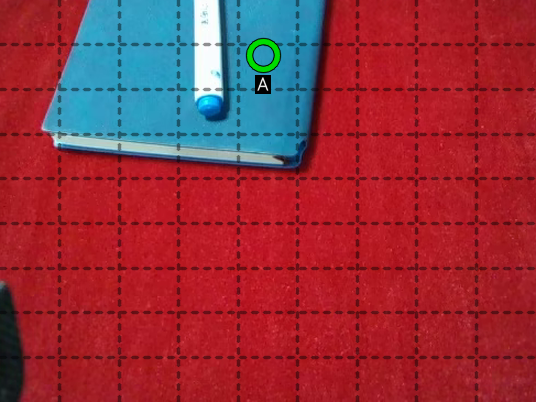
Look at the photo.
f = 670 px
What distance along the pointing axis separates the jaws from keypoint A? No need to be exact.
30 cm or so.
